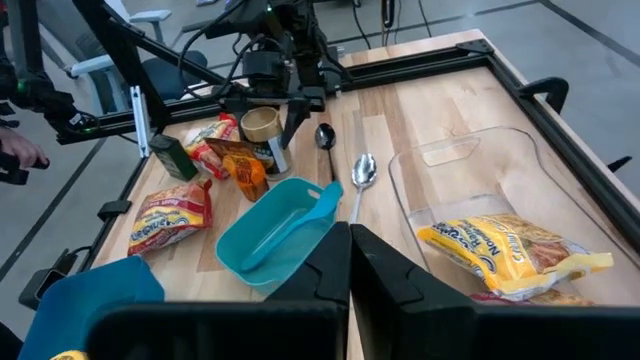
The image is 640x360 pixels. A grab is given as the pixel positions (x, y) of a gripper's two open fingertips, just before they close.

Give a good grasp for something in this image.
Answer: [[347, 172], [382, 174]]

